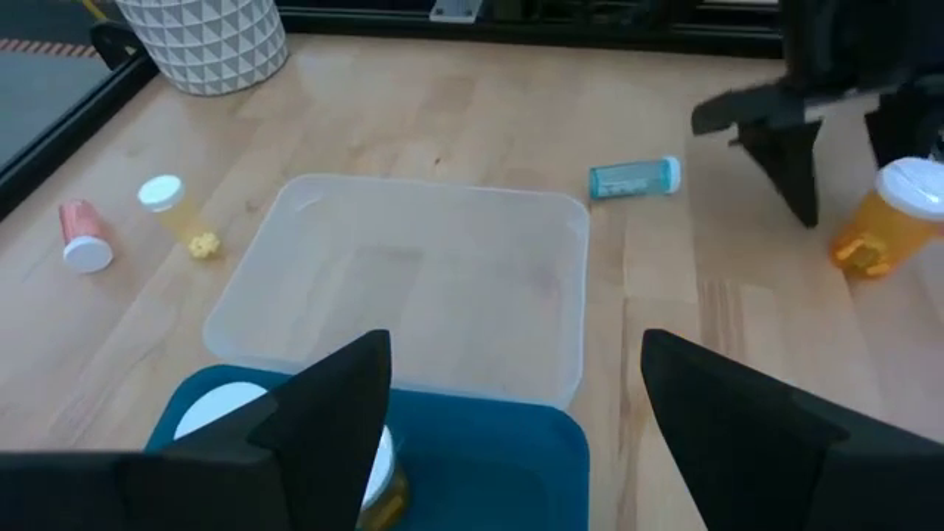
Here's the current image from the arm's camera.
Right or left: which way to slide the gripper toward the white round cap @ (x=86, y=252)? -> left
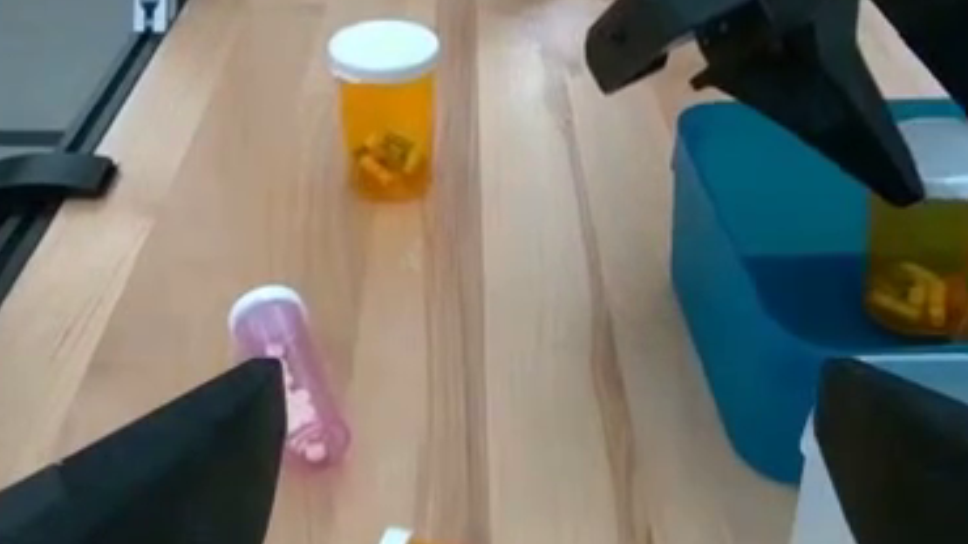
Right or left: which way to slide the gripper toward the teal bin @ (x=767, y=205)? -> right
